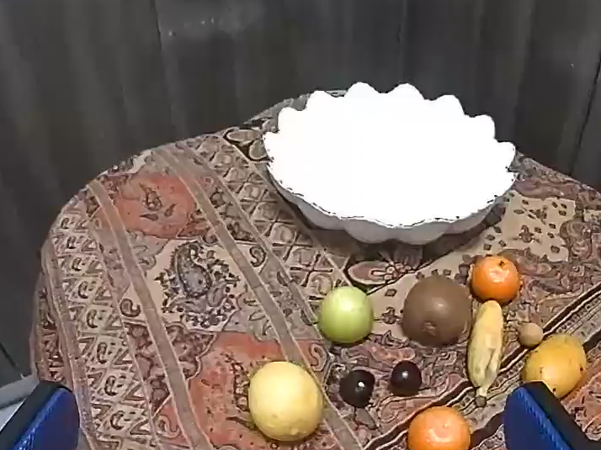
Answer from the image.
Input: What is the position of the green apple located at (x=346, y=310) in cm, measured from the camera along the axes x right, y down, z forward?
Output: (4.6, 6.1, 42.8)
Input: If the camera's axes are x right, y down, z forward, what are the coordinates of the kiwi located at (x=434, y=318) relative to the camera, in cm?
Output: (11.9, 6.7, 41.4)
